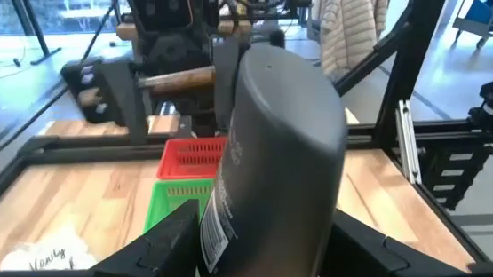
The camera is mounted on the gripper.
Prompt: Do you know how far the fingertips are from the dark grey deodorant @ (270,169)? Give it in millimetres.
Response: 50

